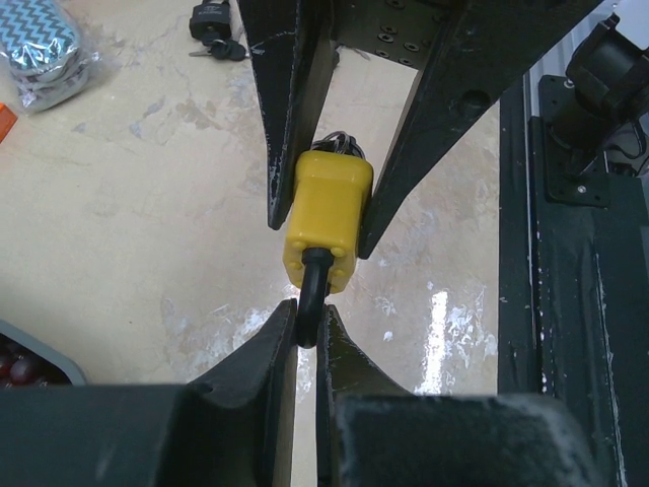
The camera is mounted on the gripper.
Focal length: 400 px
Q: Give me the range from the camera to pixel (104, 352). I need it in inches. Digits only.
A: 14.8
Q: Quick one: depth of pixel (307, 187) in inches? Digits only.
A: 5.4
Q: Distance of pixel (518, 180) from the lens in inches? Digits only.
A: 18.6
